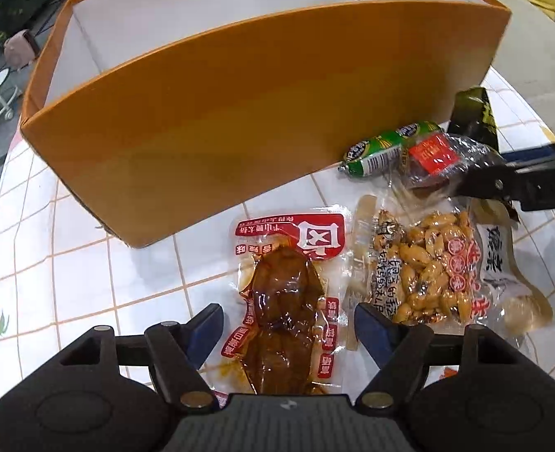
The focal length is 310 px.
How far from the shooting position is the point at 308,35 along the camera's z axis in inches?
4.32

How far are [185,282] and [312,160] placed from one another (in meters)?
0.108

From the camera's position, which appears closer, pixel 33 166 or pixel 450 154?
pixel 450 154

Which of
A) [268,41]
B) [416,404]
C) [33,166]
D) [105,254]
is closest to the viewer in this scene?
[416,404]

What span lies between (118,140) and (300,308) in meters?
0.115

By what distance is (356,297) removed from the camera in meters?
0.155

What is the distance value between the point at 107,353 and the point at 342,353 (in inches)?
4.45

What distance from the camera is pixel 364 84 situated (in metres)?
0.149

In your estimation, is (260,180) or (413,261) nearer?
(413,261)

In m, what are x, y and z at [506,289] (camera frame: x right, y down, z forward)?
(0.134, 0.036, 0.142)

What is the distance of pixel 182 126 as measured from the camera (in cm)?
12.3

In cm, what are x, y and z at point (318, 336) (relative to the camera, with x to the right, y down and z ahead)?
(2.0, 5.5, 14.7)

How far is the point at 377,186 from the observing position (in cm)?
19.8

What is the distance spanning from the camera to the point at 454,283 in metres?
0.141

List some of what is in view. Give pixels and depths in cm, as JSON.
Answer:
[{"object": "peanut packet", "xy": [427, 266], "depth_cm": 14.7}, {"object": "red label", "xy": [275, 226], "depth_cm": 17.9}, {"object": "green sausage", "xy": [390, 147], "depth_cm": 18.5}, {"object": "red tag", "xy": [435, 156], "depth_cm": 15.5}, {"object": "orange box", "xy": [245, 126], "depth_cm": 14.1}]

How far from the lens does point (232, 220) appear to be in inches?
7.51

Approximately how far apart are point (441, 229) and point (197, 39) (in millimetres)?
151

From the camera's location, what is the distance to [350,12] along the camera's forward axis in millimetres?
106
